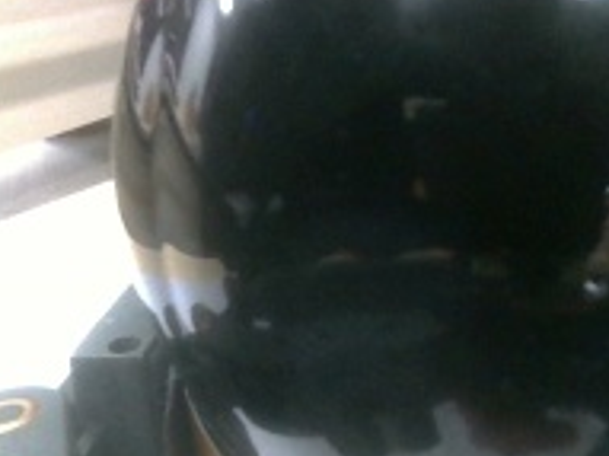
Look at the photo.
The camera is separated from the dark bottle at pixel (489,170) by two inches.
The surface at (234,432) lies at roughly three inches from the camera.
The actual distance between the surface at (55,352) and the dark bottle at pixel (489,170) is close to ten inches.
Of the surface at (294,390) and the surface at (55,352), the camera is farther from the surface at (55,352).
